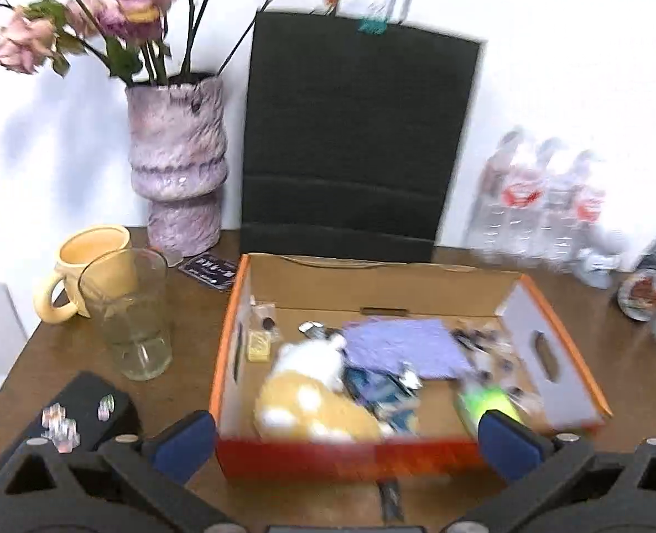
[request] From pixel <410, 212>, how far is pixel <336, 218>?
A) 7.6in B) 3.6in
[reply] B
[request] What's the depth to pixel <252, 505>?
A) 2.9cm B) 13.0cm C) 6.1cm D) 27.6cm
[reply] D
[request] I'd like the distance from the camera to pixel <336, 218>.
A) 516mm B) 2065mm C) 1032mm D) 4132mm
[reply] A
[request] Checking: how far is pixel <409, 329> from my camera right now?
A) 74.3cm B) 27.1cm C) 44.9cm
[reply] C
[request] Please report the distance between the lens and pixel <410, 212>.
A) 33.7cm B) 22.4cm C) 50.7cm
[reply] C
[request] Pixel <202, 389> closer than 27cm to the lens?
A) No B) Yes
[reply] A
